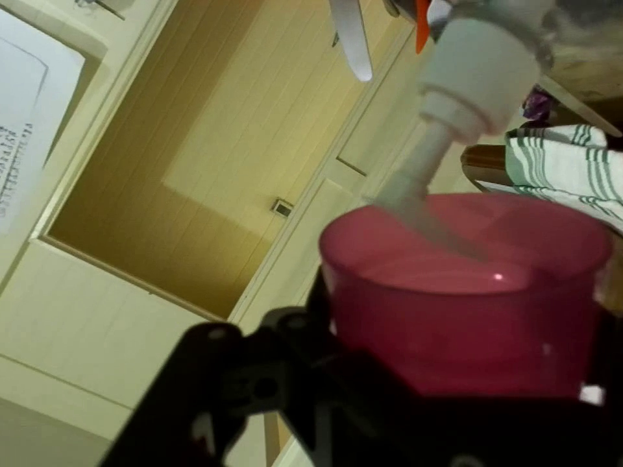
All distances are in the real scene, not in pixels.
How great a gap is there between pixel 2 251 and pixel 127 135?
1041mm

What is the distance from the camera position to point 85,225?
280.4 cm

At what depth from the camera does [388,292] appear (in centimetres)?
11.4

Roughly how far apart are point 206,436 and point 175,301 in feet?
6.675

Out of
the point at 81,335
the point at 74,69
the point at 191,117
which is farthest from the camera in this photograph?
the point at 191,117

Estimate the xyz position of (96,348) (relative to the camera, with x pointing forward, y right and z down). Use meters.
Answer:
(2.021, -0.876, 0.472)

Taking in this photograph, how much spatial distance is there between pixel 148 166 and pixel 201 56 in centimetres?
68.7

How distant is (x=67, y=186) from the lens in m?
1.939

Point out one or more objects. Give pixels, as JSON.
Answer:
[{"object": "pink see-through cup", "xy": [466, 312]}]

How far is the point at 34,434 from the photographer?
1.919 metres

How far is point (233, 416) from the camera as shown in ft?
0.378

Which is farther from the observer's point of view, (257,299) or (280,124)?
(280,124)

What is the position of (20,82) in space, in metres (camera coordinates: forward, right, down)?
(1.828, -1.058, -0.551)

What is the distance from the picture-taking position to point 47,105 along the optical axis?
1841 mm

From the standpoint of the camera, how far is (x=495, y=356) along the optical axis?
11.1 cm

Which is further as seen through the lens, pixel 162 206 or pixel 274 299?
pixel 162 206

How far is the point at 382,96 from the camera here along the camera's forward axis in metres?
1.999

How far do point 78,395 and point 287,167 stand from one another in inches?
61.70
